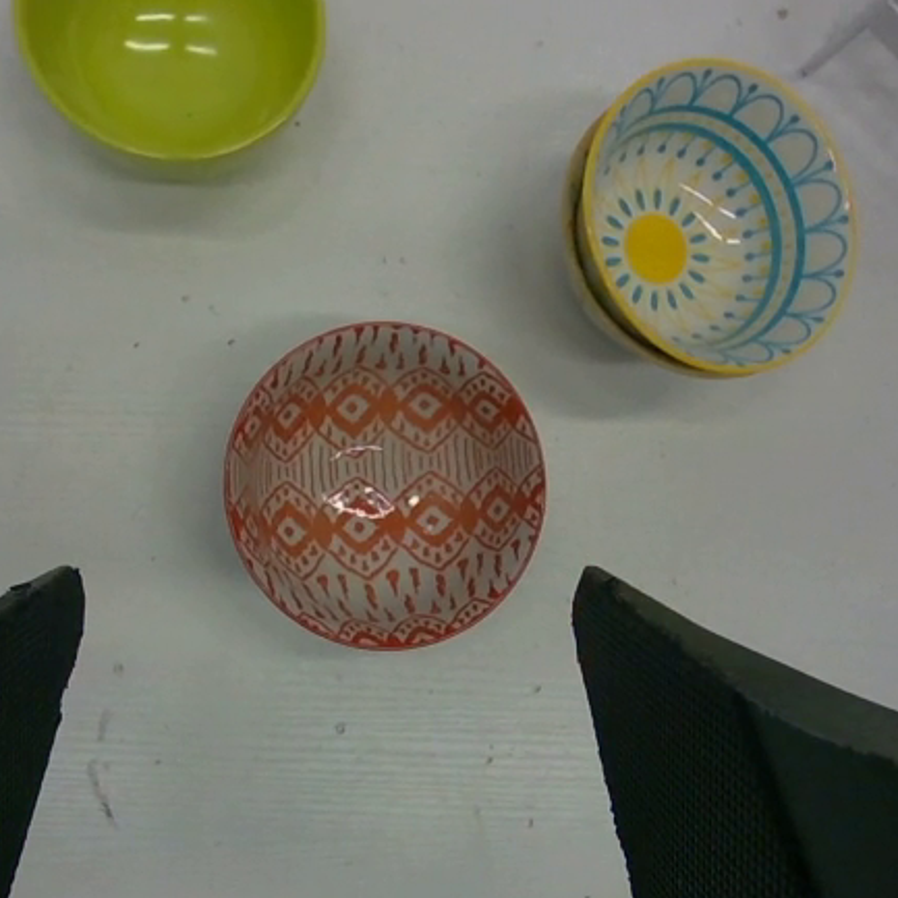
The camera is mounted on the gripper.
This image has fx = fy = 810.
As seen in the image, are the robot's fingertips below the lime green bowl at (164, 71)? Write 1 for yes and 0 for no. 1.
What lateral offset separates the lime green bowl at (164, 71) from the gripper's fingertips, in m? Roughly 0.071 meters to the left.
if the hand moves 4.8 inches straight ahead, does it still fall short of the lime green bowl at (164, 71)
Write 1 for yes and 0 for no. 1
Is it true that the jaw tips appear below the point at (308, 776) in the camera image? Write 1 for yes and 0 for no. 0.
